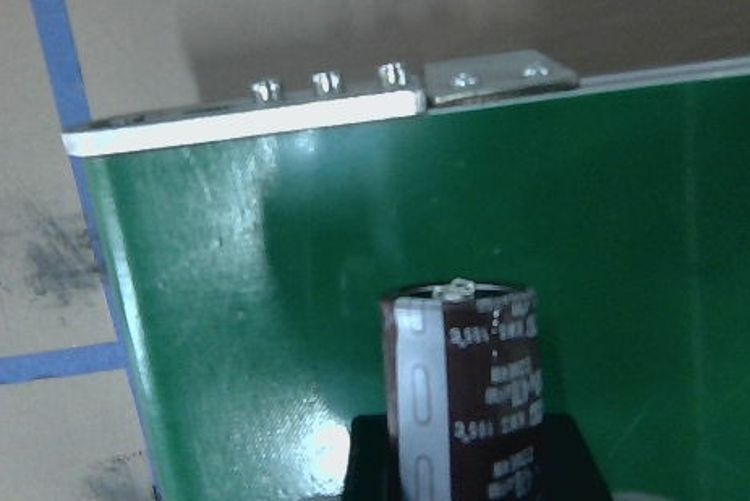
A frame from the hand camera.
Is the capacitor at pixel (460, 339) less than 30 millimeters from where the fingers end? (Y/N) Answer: N
